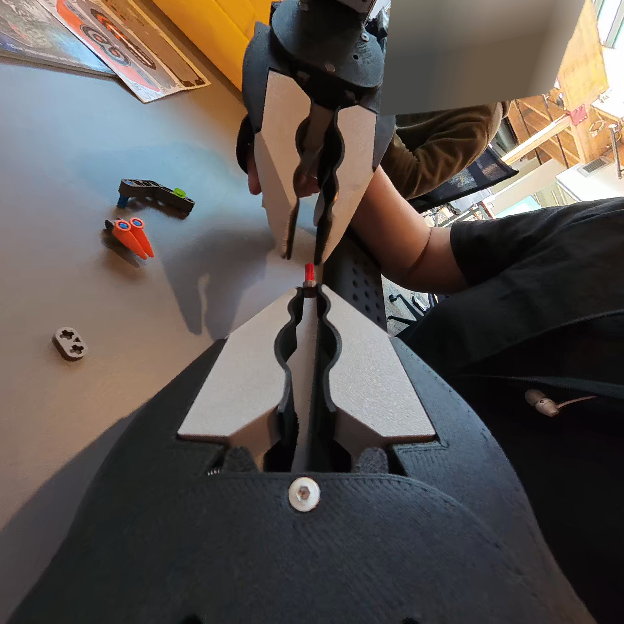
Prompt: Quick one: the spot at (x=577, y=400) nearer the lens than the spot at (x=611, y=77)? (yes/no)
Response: yes

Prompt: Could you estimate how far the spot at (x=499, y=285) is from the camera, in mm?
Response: 289 millimetres

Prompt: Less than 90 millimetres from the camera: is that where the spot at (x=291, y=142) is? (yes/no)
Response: no

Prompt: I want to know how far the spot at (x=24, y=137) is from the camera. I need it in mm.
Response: 147 millimetres

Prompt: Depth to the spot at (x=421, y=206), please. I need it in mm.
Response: 1068 millimetres

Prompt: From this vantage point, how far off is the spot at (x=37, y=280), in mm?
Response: 125 millimetres

